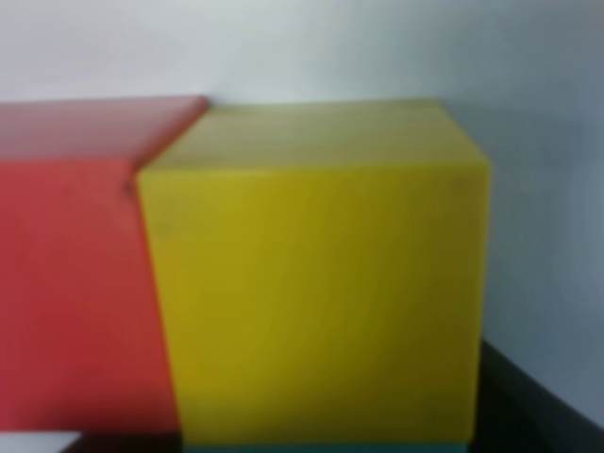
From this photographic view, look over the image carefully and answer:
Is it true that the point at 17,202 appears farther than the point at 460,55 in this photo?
No

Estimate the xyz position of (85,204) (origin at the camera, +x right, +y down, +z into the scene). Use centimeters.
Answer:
(-2.7, -0.3, 7.1)

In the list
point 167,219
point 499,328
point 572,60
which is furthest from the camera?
point 499,328

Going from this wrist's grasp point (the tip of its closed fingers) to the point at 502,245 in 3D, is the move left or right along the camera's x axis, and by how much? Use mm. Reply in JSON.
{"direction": "right", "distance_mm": 36}

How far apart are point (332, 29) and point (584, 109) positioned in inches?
1.81

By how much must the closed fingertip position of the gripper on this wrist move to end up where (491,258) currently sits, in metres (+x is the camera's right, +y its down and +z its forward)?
(0.034, -0.024, -0.007)

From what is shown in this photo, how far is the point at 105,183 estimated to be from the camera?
70mm

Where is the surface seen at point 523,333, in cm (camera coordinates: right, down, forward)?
(4.5, 2.2, 11.9)

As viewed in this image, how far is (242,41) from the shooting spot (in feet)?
0.33

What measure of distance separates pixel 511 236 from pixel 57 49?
89mm

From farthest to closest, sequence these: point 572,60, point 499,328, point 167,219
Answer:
point 499,328 → point 572,60 → point 167,219

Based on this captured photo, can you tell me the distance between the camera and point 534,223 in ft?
0.36

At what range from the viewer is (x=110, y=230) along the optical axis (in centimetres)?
7.3

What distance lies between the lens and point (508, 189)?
107 mm

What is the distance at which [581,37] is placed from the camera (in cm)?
9.7

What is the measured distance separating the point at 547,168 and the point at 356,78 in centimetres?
3.9

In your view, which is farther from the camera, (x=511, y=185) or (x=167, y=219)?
(x=511, y=185)

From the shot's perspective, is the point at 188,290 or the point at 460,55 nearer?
the point at 188,290

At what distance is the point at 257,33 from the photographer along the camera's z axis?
98 mm

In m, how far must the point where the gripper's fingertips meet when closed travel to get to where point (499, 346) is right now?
0.04

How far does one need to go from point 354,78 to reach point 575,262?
0.184ft

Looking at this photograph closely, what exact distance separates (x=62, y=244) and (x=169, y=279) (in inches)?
0.55

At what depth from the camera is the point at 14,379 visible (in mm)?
83

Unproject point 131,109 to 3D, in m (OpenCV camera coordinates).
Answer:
(-0.028, -0.019, 0.095)

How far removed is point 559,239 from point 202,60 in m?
0.07

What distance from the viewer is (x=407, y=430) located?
0.275ft
